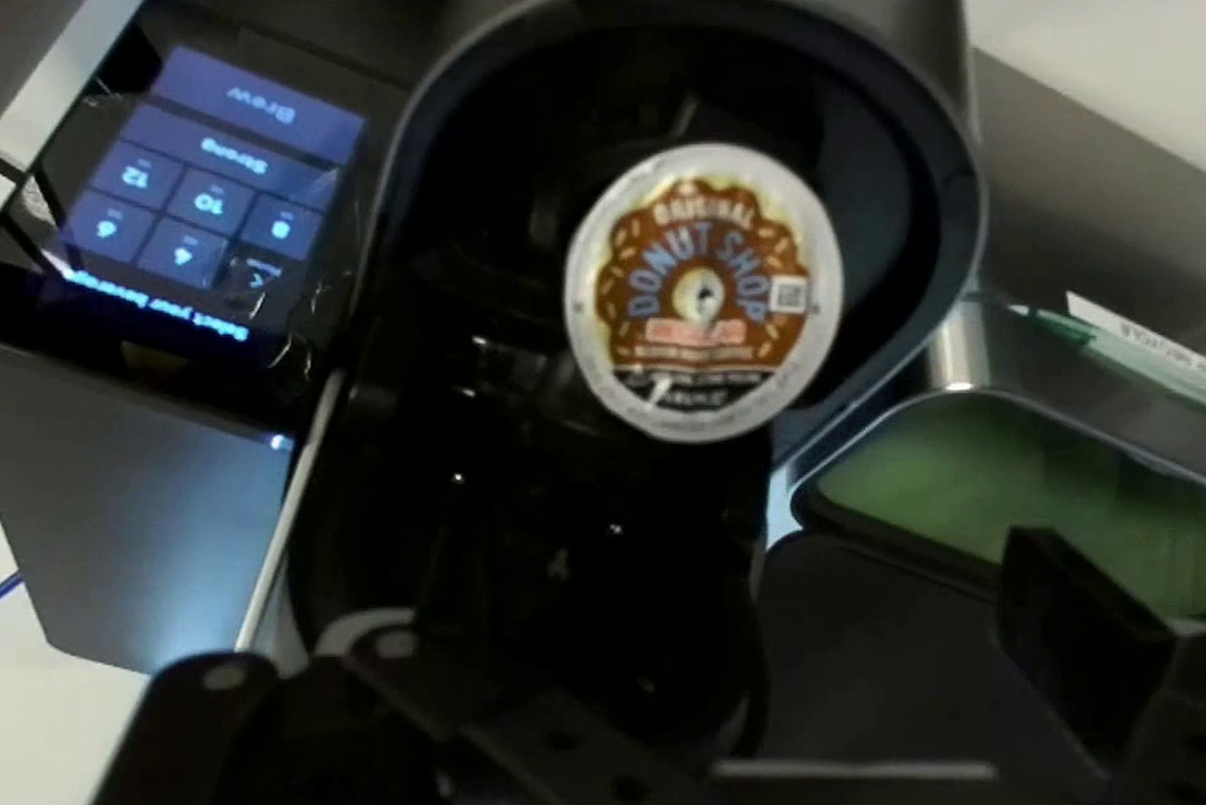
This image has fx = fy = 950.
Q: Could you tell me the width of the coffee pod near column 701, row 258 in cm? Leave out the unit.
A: 4.9
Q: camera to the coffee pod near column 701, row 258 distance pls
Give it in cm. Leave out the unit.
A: 16.3
